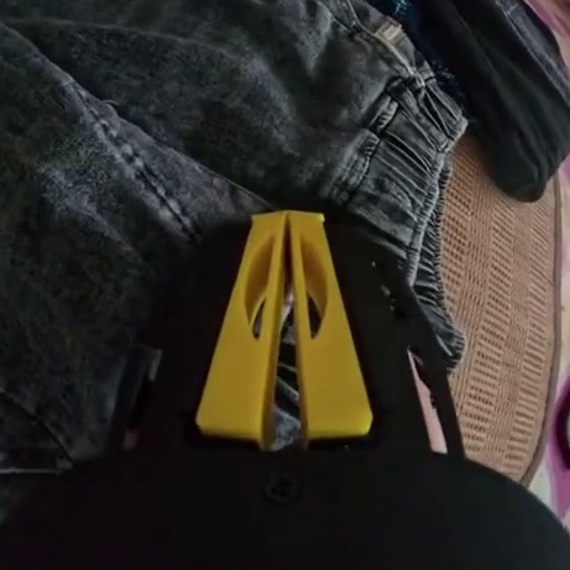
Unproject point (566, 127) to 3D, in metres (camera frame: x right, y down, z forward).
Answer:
(0.359, -0.181, 0.329)

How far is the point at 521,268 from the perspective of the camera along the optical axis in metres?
0.331

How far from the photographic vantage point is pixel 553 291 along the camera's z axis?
35.2 centimetres

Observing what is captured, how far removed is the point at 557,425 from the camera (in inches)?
12.85

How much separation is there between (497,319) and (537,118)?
23.5 centimetres

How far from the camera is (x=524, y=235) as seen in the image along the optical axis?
0.346 meters

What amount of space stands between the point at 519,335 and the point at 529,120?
233mm

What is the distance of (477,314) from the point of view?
290 mm

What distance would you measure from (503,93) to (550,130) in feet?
0.292

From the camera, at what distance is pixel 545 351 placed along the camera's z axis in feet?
1.069

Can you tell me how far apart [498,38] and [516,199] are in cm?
19.1

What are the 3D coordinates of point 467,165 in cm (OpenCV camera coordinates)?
(19.3, -11.9, 32.6)

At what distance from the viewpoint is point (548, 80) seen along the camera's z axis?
311 millimetres

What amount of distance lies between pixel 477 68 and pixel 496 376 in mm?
305

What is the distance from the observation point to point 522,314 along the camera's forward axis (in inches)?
12.54

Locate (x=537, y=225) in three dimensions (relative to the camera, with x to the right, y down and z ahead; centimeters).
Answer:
(30.8, -6.0, 36.2)

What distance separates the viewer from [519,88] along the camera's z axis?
0.987ft

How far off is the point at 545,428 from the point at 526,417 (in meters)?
0.047
